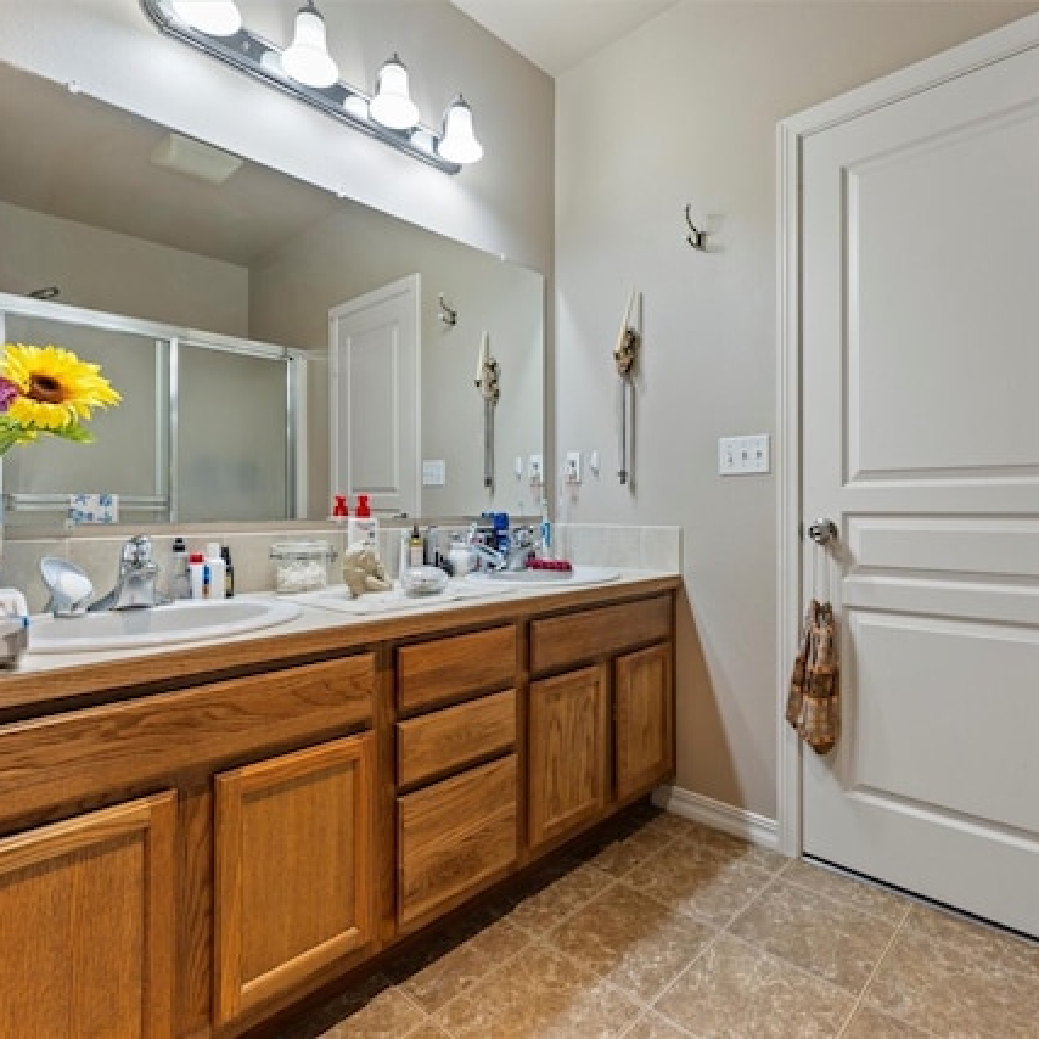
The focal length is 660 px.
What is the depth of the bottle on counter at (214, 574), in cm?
150.0
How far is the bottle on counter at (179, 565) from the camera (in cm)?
148.3
